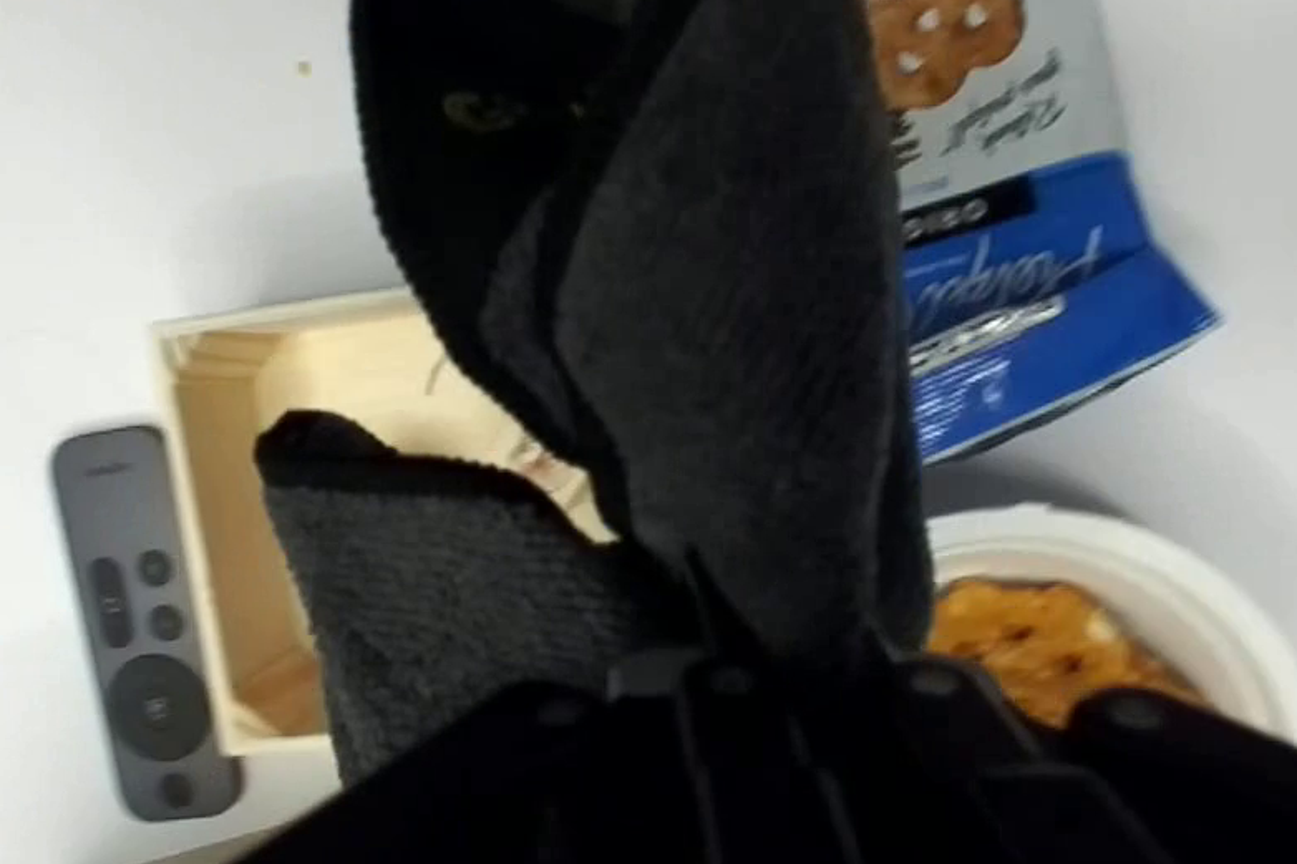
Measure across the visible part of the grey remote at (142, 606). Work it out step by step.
Actual span: about 14.1 cm
Edges: (106, 431), (186, 818)
Span in pixels = sqrt((186 - 106)^2 + (818 - 431)^2) = 395 px
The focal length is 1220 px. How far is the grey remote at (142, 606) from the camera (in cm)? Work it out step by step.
Depth = focal length * actual span / span in pixels = 1220 * 14.1 / 395 = 43.5 cm
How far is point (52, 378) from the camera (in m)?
0.432
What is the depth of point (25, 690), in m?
0.450
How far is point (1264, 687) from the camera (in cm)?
32.9
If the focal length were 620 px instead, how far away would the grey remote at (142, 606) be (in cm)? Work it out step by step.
Depth = focal length * actual span / span in pixels = 620 * 14.1 / 395 = 22.1 cm
